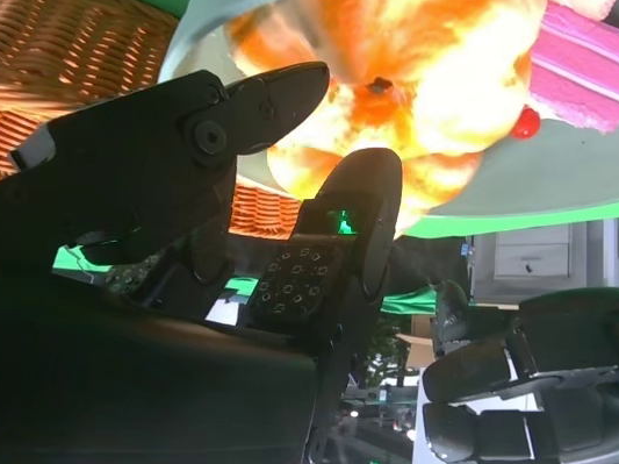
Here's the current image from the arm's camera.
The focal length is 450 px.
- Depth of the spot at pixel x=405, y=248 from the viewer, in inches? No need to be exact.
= 45
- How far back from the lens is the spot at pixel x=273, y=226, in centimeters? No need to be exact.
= 44
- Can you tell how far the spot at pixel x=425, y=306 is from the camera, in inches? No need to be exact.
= 48
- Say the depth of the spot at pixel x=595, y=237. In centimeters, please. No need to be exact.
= 184
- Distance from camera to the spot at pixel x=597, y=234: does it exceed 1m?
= Yes.
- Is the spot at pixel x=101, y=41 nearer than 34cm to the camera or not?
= Yes.
